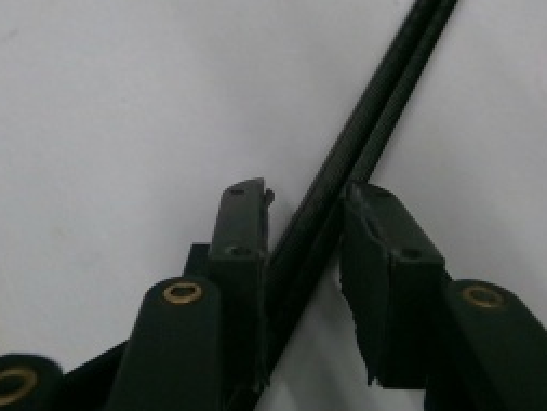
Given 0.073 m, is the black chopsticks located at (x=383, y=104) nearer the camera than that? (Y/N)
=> N
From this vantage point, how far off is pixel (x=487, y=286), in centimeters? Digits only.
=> 7.1
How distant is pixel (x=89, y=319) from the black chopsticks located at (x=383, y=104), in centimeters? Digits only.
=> 8.9
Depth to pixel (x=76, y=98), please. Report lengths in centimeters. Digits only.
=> 12.0
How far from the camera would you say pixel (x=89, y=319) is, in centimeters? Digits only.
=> 10.7
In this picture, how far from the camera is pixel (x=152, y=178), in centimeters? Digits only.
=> 11.6
